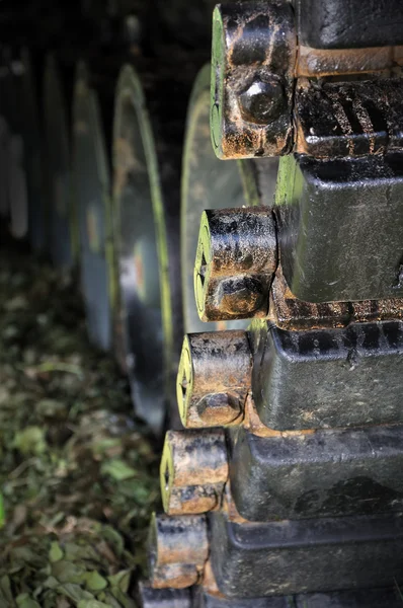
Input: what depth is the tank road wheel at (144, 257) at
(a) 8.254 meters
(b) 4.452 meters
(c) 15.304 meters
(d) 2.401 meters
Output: d
